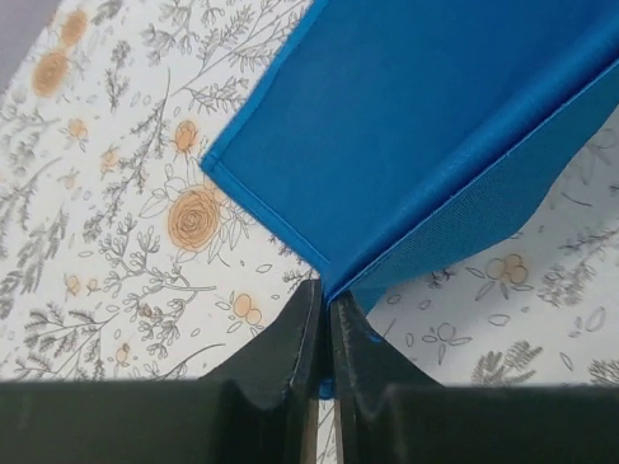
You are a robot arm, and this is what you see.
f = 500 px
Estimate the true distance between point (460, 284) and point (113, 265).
22.4 cm
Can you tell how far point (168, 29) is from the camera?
34.8 cm
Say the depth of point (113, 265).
33.2 cm
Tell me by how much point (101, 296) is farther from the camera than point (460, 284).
10.5 cm
